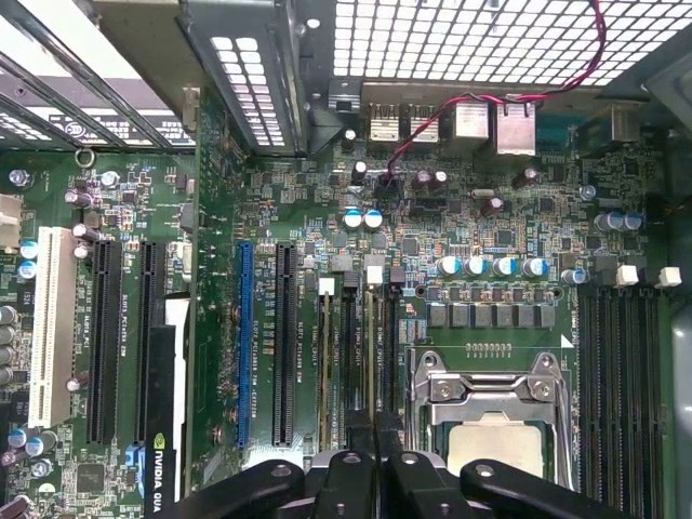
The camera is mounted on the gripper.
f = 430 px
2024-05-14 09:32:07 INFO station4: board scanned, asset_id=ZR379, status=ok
**Could you check which is nearer to the camera, the surface at (76, 468) or the surface at (569, 18)?**
That's the surface at (569, 18).

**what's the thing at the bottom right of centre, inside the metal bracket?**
a processor (CPU) in its socket

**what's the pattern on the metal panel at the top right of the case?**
grid of square holes

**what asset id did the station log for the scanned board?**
ZR379

**Need depth of the silver processor at (492, 443) from the camera. Give it in metres. No need to be exact.**
The depth is 0.19 metres.

**What's the range from the camera to the surface at (258, 233) (metres)? No need to be exact.**
Somewhere near 0.20 metres.

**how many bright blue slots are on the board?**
There is one bright blue slot.

